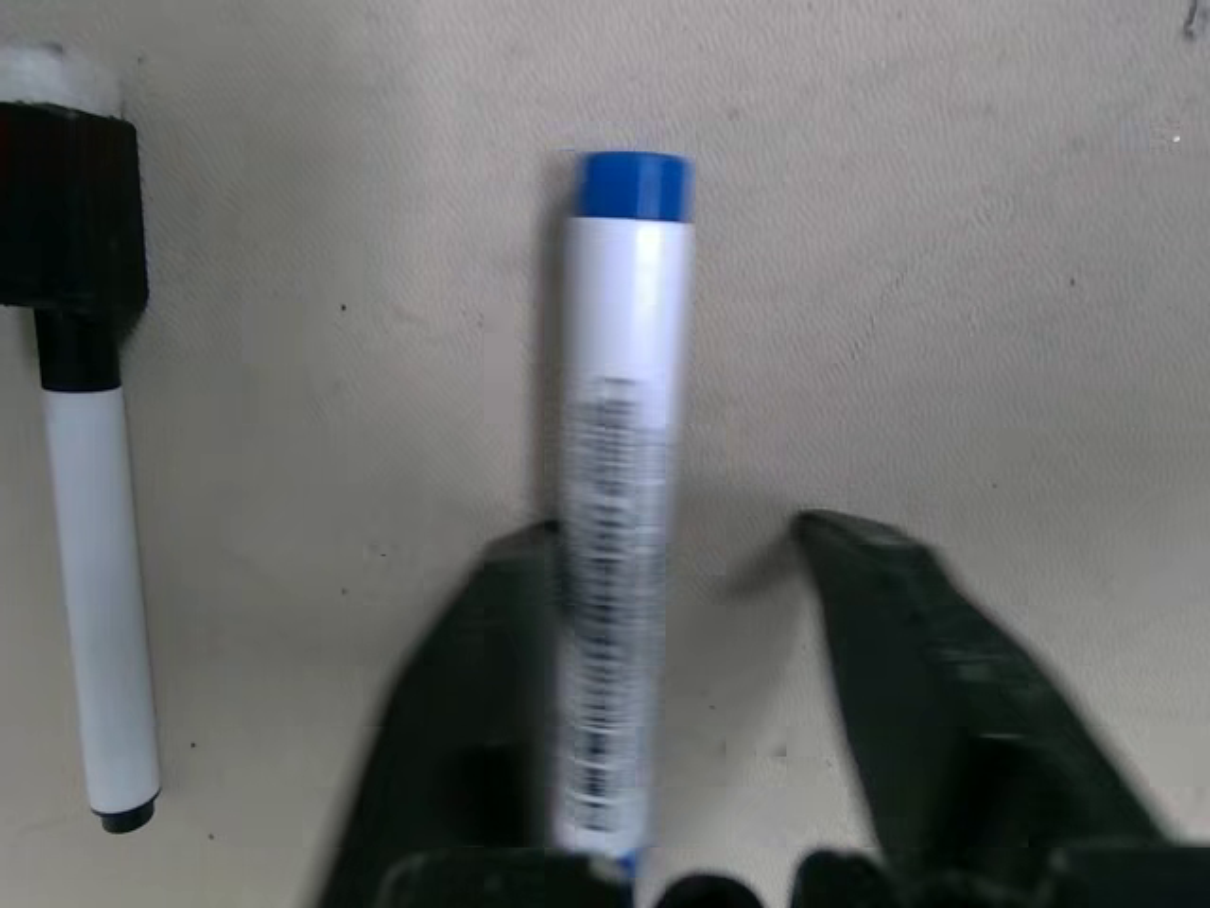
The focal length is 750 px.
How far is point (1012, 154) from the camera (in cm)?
9.5
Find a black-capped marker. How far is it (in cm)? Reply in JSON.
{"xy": [93, 549], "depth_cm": 11.0}
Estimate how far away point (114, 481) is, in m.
0.108
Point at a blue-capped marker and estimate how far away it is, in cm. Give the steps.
Pixel: (621, 492)
Edges: (559, 512), (667, 518)
Apparent size = √((667 − 559)² + (518 − 512)²) = 108 px
True size ≈ 1.5 cm
Depth = focal length × true size / apparent size = 750 × 1.5 / 108 = 10.4 cm
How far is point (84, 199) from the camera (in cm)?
9.0
